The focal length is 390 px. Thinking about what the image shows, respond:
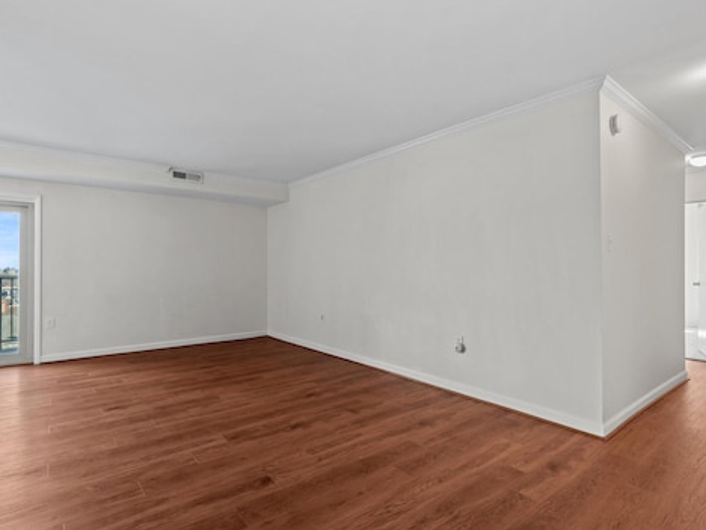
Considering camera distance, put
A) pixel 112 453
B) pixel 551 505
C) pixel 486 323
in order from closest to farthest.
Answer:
pixel 551 505 → pixel 112 453 → pixel 486 323

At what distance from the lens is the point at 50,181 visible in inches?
193

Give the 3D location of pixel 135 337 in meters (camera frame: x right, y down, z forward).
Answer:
(-3.14, 1.05, 5.56)

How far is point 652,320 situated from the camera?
11.5 ft

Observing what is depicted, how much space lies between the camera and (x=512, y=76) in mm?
2775

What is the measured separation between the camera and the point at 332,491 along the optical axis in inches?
82.5

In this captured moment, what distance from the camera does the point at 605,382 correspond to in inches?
111

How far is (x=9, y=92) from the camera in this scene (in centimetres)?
306

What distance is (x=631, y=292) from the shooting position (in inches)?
124

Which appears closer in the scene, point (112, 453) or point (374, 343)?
point (112, 453)

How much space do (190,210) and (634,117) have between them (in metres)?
5.66

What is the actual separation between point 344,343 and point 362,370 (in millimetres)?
715

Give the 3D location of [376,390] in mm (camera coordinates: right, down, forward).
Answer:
(233, 1236, 3818)

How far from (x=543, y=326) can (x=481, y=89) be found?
6.26ft

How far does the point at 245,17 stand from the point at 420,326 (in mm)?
3133

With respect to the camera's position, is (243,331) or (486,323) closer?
(486,323)

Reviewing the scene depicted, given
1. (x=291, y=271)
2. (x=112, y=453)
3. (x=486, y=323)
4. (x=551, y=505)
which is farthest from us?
(x=291, y=271)

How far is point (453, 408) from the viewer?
3313 mm

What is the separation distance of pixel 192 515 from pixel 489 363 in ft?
8.41

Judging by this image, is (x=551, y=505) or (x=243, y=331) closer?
(x=551, y=505)

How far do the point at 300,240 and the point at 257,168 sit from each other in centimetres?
130

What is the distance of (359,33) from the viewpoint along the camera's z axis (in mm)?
2293

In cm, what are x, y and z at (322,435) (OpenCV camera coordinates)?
(-22, 124, 280)
